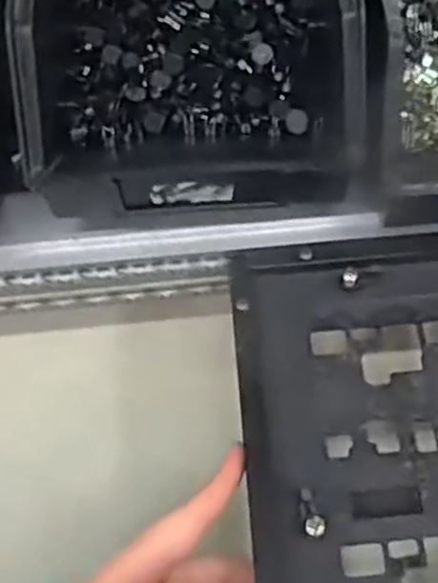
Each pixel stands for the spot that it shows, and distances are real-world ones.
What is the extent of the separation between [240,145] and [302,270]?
0.073 meters

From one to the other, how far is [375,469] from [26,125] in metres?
0.216

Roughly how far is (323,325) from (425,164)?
120 millimetres

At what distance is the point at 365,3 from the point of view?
1.013 ft

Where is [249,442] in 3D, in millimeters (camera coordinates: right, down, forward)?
(14, 68, 354)

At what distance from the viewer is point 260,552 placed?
1.088 feet

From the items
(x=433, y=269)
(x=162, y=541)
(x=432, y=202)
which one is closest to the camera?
(x=162, y=541)

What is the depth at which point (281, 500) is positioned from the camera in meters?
0.340

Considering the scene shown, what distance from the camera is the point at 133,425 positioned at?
1.543ft

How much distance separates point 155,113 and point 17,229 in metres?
0.097

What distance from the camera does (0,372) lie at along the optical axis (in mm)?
501

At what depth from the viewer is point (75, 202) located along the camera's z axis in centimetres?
35.7

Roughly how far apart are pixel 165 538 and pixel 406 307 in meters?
0.161

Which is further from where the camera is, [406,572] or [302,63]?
[302,63]

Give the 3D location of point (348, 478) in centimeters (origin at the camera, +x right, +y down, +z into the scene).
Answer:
(5.8, 8.3, 34.6)

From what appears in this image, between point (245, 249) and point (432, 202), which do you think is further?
point (245, 249)

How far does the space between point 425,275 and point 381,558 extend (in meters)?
0.139

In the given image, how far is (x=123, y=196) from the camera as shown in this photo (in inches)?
14.10

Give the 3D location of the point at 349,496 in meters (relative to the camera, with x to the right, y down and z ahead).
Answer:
(0.058, 0.090, 0.342)

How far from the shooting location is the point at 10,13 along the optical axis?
313 mm

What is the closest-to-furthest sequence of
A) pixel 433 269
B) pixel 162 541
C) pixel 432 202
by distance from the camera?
pixel 162 541
pixel 432 202
pixel 433 269

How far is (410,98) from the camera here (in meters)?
0.416
